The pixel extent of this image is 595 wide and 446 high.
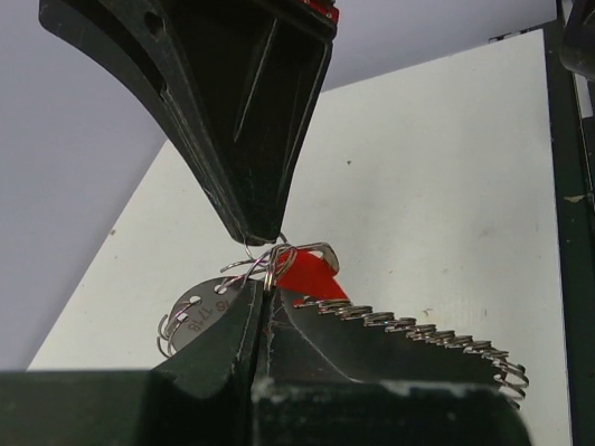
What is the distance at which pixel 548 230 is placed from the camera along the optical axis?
40.4 cm

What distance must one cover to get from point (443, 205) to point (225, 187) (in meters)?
0.371

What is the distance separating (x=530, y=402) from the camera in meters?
0.322

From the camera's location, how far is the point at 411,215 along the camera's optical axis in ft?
1.610

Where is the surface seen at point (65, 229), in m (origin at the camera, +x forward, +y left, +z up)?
(0.744, 0.403, -0.011)

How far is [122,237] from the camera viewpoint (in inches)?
30.19

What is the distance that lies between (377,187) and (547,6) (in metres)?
0.368

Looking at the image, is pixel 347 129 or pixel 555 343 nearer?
pixel 555 343

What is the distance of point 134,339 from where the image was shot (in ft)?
1.880

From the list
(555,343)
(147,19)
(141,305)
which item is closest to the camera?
(147,19)

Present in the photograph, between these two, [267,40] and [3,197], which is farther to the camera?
[3,197]

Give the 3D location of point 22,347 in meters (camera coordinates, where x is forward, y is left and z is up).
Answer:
(0.660, 0.432, -0.195)

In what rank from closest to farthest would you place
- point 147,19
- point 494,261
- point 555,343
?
1. point 147,19
2. point 555,343
3. point 494,261

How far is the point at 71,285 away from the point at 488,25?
30.94 inches

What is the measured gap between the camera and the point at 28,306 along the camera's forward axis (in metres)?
0.675

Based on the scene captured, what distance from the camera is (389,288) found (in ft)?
1.446

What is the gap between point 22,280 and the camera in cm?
67.2

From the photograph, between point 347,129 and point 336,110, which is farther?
point 336,110

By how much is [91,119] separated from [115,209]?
174 mm

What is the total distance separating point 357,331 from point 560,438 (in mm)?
230

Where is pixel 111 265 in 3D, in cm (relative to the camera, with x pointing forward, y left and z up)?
(72.2, 31.3, -7.1)

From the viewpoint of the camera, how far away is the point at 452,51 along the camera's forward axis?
70.9 cm

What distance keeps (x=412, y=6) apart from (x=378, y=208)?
1.149 ft
